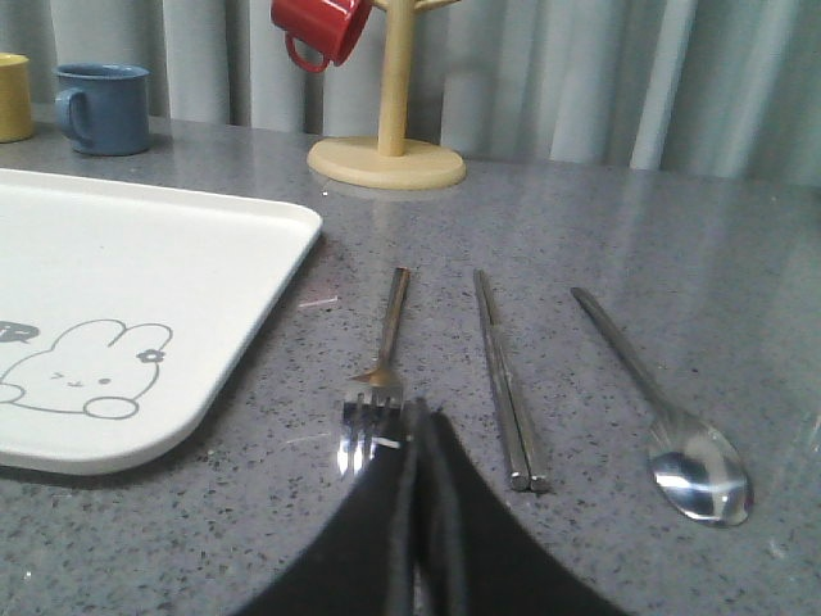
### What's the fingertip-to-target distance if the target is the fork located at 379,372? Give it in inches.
6.4 in

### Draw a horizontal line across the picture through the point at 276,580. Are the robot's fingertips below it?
no

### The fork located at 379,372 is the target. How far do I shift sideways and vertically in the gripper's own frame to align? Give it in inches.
left 0.6 in, then down 2.4 in

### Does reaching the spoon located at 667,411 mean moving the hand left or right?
right

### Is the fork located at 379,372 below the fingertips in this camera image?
no

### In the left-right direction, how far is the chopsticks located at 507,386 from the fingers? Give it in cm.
right 4.1 cm

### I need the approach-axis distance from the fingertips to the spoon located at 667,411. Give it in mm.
145 mm

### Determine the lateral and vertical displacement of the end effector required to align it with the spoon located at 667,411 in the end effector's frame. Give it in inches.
right 4.3 in, then down 3.0 in

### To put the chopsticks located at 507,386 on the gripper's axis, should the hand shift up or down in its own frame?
down

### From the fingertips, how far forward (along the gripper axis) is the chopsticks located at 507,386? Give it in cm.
15.2 cm

